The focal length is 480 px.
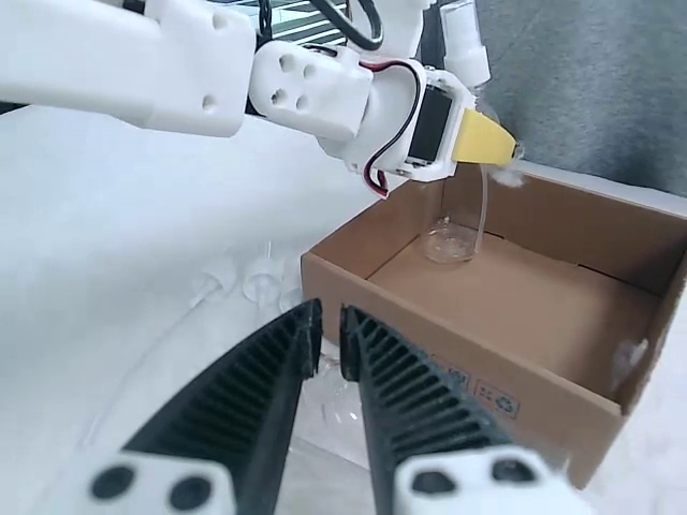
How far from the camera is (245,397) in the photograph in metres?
0.099

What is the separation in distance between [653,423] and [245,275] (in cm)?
27.4

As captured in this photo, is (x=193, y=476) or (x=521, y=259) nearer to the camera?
(x=193, y=476)

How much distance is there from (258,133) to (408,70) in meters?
0.416

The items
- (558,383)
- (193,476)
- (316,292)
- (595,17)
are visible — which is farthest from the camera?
(595,17)

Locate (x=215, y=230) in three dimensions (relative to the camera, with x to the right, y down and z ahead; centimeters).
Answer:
(-11.9, -2.4, 41.8)

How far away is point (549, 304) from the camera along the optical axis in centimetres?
33.4

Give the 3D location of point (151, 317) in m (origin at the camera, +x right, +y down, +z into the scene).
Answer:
(-0.136, 0.040, 0.329)

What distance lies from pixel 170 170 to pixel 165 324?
23.6 centimetres

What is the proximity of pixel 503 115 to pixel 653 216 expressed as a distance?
24.9 cm

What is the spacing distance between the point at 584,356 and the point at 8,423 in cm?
32.8

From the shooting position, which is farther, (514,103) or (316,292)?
(514,103)

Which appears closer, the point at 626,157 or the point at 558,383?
the point at 558,383

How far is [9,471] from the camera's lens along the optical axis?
23.4cm

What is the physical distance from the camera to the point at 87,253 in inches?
15.10

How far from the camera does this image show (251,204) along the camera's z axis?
455mm

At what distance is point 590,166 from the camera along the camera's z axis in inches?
19.61

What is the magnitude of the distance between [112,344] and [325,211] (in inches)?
8.26

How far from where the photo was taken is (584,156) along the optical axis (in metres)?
0.495

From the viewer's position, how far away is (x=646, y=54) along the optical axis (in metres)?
0.418

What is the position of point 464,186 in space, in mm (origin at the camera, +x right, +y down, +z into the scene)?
(88, -57, 384)

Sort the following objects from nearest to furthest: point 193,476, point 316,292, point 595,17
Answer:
point 193,476
point 316,292
point 595,17

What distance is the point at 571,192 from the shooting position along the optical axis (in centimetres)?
33.1
